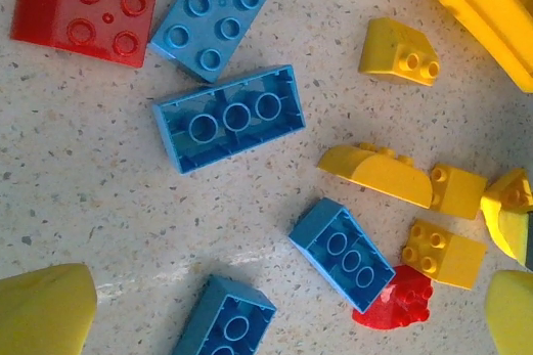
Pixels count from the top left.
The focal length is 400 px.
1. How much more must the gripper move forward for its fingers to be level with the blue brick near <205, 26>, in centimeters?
10.4
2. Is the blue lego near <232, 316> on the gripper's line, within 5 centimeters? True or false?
False.
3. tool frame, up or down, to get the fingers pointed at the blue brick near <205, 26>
up
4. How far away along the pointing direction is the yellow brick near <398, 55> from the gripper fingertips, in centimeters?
13.9
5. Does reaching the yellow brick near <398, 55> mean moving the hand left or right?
right
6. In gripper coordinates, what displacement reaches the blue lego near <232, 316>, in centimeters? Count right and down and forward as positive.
(-2.7, 8.9, 6.5)
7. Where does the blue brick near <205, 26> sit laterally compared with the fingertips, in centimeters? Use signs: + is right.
-3.6
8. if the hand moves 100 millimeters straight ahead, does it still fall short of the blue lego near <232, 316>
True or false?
False.
